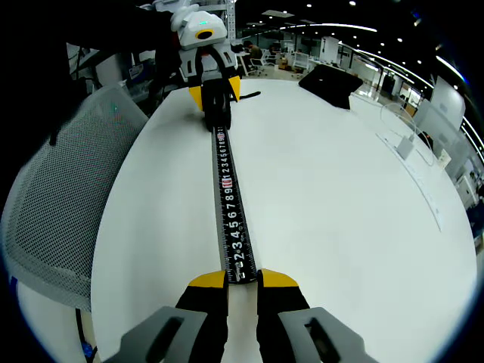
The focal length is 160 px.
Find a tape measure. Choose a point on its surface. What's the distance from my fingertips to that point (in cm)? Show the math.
Where the fingertips would meet: pixel (248, 265), depth ≈ 12.5 cm
Tape measure: pixel (236, 249), depth ≈ 12.9 cm
Ahead = object depth − fingertip depth = 12.9 − 12.5 = 0.4 cm
Right of the fingertips ≈ -1.0 cm
Down from the fingertips ≈ -1.4 cm
Distance = √(ahead² + right² + down²) = √(0.4² + (-1.0)² + (-1.4)²) = 1.8 cm
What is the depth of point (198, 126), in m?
0.275
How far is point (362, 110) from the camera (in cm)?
38.0
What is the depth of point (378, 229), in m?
0.145
